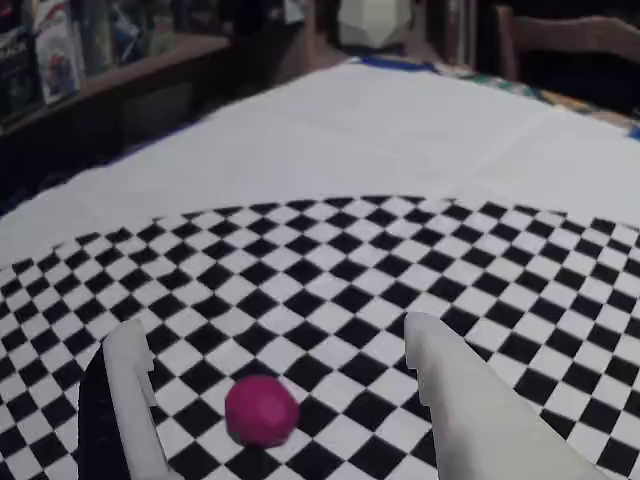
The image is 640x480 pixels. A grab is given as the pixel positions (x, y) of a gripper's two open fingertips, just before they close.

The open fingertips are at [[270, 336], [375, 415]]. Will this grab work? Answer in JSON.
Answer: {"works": false, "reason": "misses"}

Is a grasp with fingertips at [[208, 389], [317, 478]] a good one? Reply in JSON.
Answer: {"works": true}

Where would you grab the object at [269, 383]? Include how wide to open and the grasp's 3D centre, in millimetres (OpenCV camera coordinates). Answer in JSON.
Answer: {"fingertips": [[208, 436], [323, 412]], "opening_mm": 56, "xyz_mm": [-44, 88, 239]}

